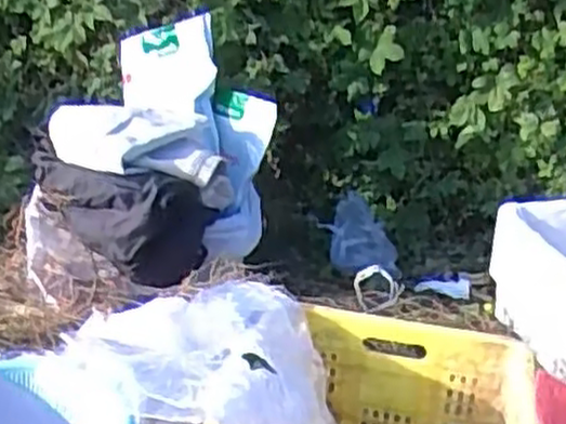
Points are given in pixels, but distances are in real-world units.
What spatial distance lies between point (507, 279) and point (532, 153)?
0.569 meters

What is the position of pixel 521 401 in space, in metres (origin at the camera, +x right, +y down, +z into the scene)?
(0.303, 0.241, 1.049)

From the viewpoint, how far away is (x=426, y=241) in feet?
6.978

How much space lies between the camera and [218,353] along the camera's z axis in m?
1.117

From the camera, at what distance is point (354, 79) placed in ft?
6.872

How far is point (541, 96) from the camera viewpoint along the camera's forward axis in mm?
2166

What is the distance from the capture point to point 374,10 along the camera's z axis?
203.1 centimetres

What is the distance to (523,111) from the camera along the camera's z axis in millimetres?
2158

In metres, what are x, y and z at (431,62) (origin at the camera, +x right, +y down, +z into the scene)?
(0.396, -0.400, 2.181)

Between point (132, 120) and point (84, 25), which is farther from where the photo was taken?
point (84, 25)

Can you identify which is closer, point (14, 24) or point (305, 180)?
point (14, 24)

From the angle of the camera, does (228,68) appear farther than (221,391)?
Yes

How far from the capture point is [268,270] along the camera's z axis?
135.0cm

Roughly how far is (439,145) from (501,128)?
17.5cm

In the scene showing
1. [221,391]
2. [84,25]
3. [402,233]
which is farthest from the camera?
[402,233]

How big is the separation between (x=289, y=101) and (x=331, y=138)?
0.541 ft

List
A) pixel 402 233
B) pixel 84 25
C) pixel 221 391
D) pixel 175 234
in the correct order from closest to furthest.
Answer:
pixel 221 391
pixel 175 234
pixel 84 25
pixel 402 233

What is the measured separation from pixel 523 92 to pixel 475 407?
4.021 feet

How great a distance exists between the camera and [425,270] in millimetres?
2069

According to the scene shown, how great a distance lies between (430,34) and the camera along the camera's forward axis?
214.6cm

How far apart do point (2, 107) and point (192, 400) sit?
3.827 ft

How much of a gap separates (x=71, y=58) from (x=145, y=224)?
68.8 cm

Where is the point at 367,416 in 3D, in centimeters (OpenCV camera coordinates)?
(12.0, 29.1, 118.0)
